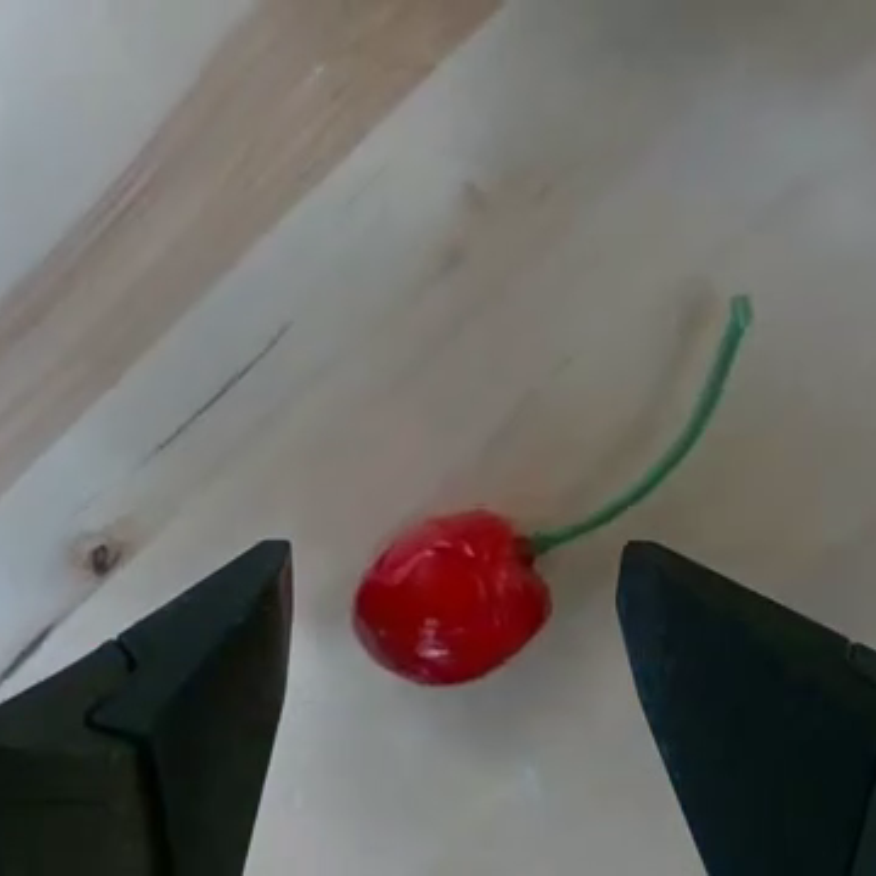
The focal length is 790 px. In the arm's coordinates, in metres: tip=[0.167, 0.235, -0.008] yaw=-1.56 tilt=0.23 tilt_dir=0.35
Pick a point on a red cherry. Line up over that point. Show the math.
Red cherry: pixel (451, 597)
Going straight down, the gripper lands at: (473, 583)
Error right in the image ≈ -0.003 m
Error up in the image ≈ 0.002 m
Image right, in the arm's axes = (cos(yaw), sin(yaw)) = (cos(-1.56), sin(-1.56)) = (0.011, -1.000)
Image up, in the arm's axes = (-sin(yaw), cos(yaw)) = (1.000, 0.011)
Move = error right × image right + error up × image up = -0.003 × (0.011, -1.000) + 0.002 × (1.000, 0.011) = (0.002, 0.003) m
Target = tip + move = (0.167, 0.235) + (0.002, 0.003) = (0.169, 0.238) m
Length of the move = √(0.002² + 0.003²) = 0.004 m
Already lined up (within 0.02 m)? 0.004 < 0.02, so yes
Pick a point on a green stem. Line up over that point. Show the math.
Green stem: pixel (672, 458)
Going straight down, the gripper lands at: (473, 583)
Error right in the image ≈ 0.028 m
Error up in the image ≈ 0.016 m
Image right, in the arm's axes = (cos(yaw), sin(yaw)) = (cos(-1.56), sin(-1.56)) = (0.011, -1.000)
Image up, in the arm's axes = (-sin(yaw), cos(yaw)) = (1.000, 0.011)
Move = error right × image right + error up × image up = 0.028 × (0.011, -1.000) + 0.016 × (1.000, 0.011) = (0.016, -0.028) m
Target = tip + move = (0.167, 0.235) + (0.016, -0.028) = (0.183, 0.207) m
Length of the move = √(0.016² + (-0.028)²) = 0.032 m
Already lined up (within 0.02 m)? 0.032 ≥ 0.02, so no
